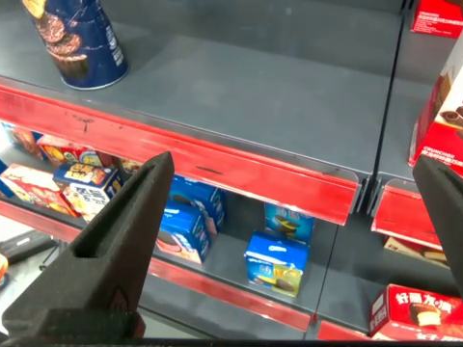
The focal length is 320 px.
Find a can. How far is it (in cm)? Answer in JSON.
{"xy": [72, 22], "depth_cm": 26.4}
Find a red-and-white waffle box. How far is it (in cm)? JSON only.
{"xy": [415, 313], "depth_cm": 47.2}
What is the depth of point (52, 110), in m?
0.312
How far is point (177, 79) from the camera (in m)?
0.330
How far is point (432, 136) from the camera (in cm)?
22.4
